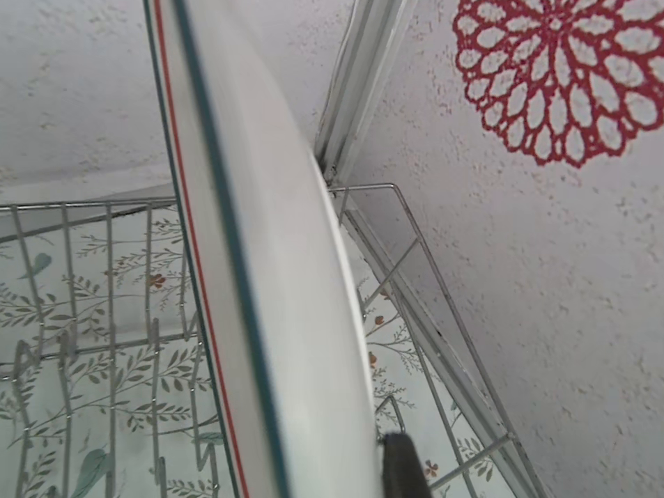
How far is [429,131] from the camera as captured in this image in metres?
0.479

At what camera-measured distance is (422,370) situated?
0.450 metres

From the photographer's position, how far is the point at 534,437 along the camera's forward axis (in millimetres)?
465

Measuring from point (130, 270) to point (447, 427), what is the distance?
0.306 metres

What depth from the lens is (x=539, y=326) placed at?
0.426 metres

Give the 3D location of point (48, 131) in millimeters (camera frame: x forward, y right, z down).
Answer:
(425, -247, -99)

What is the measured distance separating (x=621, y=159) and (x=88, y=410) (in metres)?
0.422

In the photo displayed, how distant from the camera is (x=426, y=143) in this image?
0.488 meters

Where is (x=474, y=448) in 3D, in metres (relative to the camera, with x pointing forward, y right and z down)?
(0.419, 0.126, 0.161)

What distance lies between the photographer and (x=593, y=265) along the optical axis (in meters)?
0.366

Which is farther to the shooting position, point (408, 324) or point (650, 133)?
point (408, 324)

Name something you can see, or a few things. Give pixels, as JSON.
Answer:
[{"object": "round plate", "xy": [276, 293]}]

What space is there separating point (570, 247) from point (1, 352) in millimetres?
445

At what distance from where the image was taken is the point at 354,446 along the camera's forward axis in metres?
0.065

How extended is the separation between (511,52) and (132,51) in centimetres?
32.5

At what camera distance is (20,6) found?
1.114 ft

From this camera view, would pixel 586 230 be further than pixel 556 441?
No

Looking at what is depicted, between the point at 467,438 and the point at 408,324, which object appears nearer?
the point at 467,438
